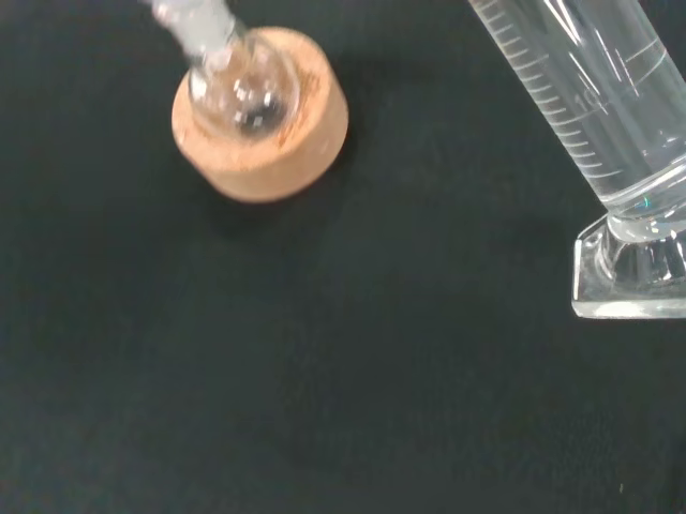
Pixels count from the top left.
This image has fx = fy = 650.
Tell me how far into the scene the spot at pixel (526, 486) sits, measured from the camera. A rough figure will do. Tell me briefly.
Looking through the camera, the spot at pixel (526, 486) is about 236 millimeters away.

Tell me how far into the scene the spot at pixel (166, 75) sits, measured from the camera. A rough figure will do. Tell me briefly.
Looking through the camera, the spot at pixel (166, 75) is about 366 millimeters away.

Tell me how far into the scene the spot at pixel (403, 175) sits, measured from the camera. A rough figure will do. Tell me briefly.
Looking through the camera, the spot at pixel (403, 175) is about 300 millimeters away.

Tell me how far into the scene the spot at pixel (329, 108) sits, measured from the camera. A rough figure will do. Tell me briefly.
Looking through the camera, the spot at pixel (329, 108) is about 296 millimeters away.

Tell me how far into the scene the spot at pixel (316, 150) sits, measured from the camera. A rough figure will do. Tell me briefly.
Looking through the camera, the spot at pixel (316, 150) is about 299 millimeters away.

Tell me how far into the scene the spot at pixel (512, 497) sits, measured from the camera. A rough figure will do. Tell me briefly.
Looking through the camera, the spot at pixel (512, 497) is about 235 millimeters away.

